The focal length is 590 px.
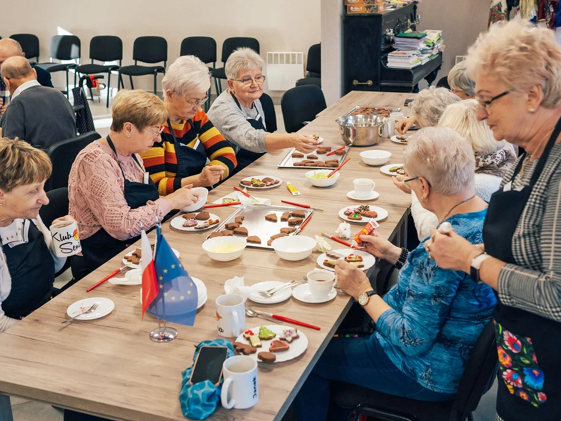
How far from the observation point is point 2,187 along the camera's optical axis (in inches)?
79.0

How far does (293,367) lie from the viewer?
1578mm

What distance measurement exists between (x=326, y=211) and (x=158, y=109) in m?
0.86

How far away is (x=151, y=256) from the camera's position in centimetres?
163

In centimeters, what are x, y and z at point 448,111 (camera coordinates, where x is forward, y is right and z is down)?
(237, 68, -40)

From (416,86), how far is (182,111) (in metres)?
3.90

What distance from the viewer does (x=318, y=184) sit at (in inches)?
116

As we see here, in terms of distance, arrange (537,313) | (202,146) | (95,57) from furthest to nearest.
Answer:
(95,57), (202,146), (537,313)

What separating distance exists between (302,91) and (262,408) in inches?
147

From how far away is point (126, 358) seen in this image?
1.64 meters

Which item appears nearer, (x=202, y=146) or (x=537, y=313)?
(x=537, y=313)

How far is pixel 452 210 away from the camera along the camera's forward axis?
1.85 m

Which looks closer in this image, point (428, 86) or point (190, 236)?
point (190, 236)

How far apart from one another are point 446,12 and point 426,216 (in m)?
6.15

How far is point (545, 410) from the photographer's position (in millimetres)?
1409

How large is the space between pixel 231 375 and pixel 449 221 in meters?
0.84

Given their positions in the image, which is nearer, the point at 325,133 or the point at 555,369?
the point at 555,369

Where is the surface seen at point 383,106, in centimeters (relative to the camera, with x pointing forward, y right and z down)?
(456, 80, -80)

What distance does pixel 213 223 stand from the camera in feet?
8.29

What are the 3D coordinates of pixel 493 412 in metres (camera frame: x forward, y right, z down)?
(2.57, 0.93, 0.88)

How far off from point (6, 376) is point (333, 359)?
100cm

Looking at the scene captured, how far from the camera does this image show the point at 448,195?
1.85 m

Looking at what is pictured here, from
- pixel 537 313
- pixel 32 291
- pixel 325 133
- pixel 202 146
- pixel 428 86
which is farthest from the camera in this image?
pixel 428 86
